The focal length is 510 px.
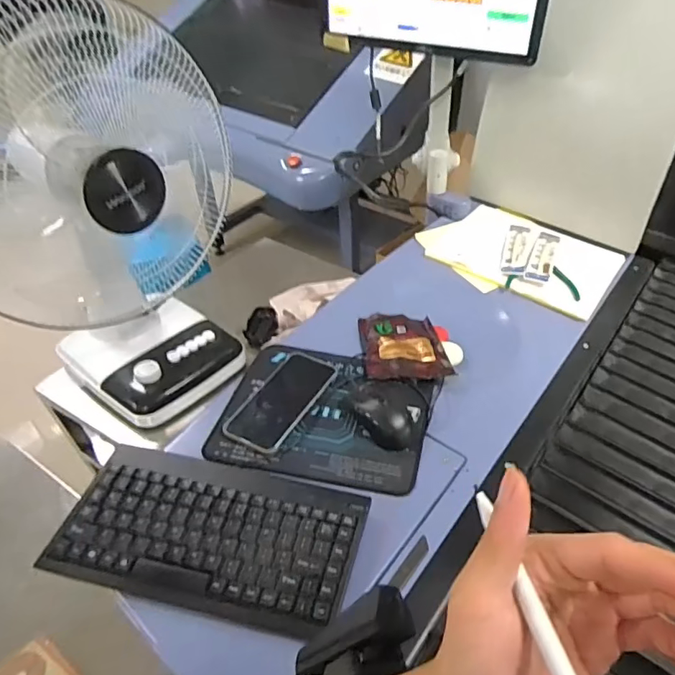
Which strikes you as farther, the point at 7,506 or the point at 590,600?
the point at 7,506

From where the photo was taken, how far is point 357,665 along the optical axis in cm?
26.5

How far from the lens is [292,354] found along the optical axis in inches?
29.27

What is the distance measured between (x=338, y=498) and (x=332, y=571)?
80 mm

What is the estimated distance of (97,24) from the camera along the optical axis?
81.9cm

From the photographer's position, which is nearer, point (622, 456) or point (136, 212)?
point (622, 456)

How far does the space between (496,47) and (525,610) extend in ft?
2.864

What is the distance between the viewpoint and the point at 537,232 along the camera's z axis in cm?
97.0

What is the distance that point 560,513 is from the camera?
56.0 centimetres

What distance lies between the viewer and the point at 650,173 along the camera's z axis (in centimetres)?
84.8

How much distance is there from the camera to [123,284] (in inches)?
39.36

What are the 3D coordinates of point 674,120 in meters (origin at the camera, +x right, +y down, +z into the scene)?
(0.563, -0.356, 0.797)

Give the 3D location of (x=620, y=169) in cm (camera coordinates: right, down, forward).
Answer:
(51.2, -29.6, 86.9)

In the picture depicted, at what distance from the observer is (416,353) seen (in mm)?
736

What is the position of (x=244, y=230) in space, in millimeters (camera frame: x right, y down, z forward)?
(-445, -535, 2782)

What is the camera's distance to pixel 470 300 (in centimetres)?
84.5

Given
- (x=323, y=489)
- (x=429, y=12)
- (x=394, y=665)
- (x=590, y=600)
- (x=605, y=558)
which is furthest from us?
(x=429, y=12)

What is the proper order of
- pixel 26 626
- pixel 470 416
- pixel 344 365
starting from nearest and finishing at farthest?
pixel 470 416
pixel 344 365
pixel 26 626

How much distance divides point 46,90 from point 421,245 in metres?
0.601

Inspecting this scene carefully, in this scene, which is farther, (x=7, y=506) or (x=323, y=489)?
(x=7, y=506)

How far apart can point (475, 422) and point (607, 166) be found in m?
0.564

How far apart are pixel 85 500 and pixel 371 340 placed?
40.3cm

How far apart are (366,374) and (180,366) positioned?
0.498 meters
